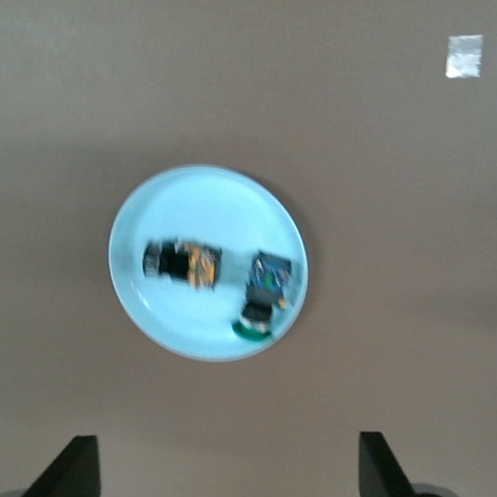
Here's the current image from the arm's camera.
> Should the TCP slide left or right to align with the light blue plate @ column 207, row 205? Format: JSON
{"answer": "left"}
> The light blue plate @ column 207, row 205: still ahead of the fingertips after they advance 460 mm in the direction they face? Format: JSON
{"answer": false}
